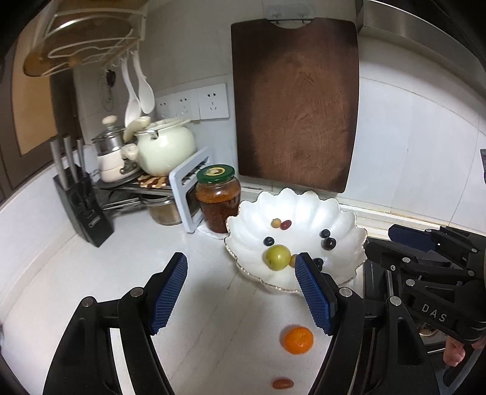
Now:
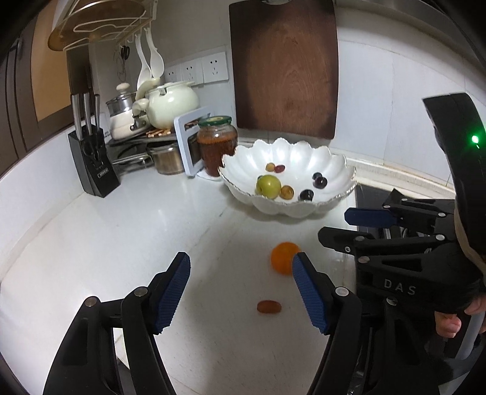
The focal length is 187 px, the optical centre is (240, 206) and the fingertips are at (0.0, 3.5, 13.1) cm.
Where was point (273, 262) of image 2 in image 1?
[286, 344]
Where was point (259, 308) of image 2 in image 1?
[274, 386]
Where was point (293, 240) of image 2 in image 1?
[305, 321]
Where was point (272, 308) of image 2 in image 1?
[286, 385]
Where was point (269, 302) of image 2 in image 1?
[283, 380]
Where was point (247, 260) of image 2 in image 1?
[260, 339]
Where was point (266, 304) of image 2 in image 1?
[280, 382]
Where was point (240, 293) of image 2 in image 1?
[256, 371]
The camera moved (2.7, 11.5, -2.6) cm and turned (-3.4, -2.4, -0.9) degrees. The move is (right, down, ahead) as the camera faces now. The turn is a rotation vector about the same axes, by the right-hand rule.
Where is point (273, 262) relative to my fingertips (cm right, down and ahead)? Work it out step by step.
Match in image 1: (286, 344)
Lens distortion: too large to triangulate
Depth ~ 24.0 cm
Right of the camera ~ 4.4 cm
Down from the camera ~ 7.6 cm
Offset = (right, down, depth) - fingertips = (4.4, 7.6, 24.0) - (0.0, 3.5, 13.1) = (4.4, 4.1, 10.9) cm
Between the fingers? no
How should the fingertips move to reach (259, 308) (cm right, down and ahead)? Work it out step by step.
Match in image 1: (274, 386)
Lens distortion: too large to triangulate
Depth ~ 20.1 cm
Right of the camera ~ 2.2 cm
Down from the camera ~ 12.4 cm
Offset = (right, down, depth) - fingertips = (2.2, 12.4, 20.1) - (0.0, 3.5, 13.1) = (2.2, 8.9, 7.0) cm
Between the fingers? no
